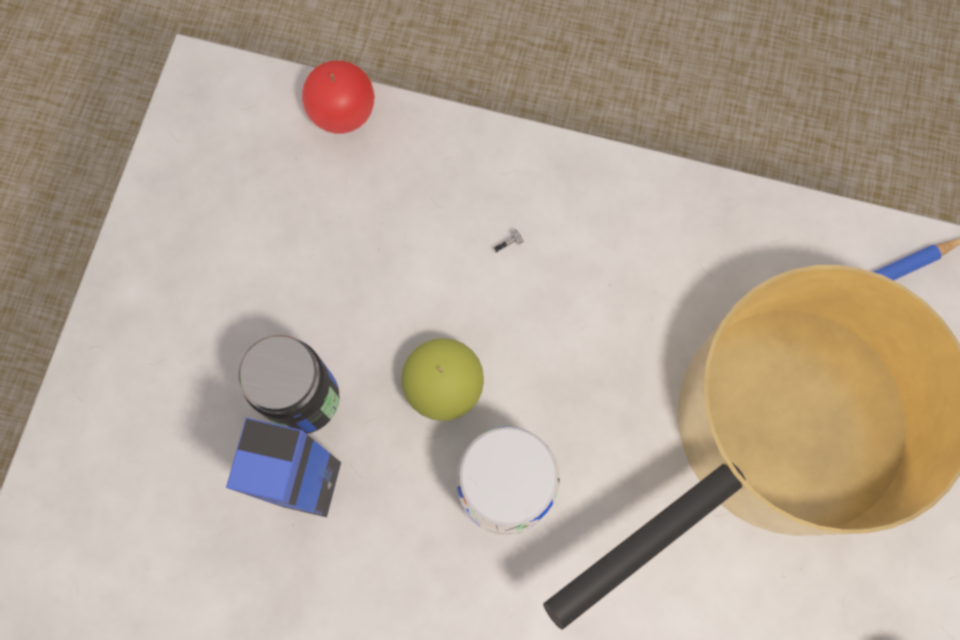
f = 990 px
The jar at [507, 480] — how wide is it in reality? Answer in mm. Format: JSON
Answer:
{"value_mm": 78}
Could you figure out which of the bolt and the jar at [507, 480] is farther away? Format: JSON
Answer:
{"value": "bolt"}
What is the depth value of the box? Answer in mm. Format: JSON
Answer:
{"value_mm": 637}
